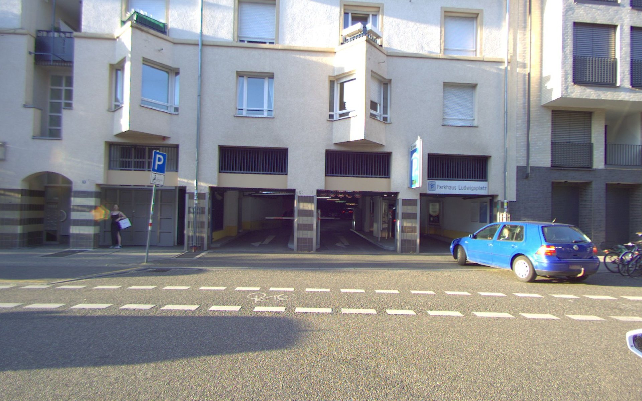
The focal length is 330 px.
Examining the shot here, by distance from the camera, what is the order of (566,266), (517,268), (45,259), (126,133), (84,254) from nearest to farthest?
(566,266) → (517,268) → (45,259) → (84,254) → (126,133)

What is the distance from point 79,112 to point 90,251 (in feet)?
15.8

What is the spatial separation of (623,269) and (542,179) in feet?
16.5

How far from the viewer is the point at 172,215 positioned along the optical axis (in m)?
13.5

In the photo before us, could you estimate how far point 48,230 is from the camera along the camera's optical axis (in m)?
13.5

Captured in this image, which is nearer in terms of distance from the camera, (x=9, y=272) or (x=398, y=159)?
(x=9, y=272)

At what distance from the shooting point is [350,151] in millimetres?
12842

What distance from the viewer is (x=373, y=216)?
58.2 ft

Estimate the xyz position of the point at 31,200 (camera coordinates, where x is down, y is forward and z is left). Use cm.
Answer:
(-8, 1255, 1113)

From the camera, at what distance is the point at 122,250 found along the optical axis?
11.3m

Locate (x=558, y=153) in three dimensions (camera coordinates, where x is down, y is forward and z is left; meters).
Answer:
(-1.92, 13.31, -9.49)

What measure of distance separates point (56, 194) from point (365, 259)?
12366mm

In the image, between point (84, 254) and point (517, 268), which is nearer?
point (517, 268)

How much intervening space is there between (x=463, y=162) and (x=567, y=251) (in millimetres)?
6198

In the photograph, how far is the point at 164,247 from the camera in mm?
12322

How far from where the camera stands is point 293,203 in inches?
484

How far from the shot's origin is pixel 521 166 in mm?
13110

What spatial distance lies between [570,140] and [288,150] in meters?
11.4

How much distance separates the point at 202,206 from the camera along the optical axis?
12112 mm

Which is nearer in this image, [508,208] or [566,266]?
[566,266]

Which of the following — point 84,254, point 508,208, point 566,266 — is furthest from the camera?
point 508,208

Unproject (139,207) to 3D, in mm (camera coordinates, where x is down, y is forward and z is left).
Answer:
(186, 13343, 7445)

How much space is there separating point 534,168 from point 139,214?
16.0 meters
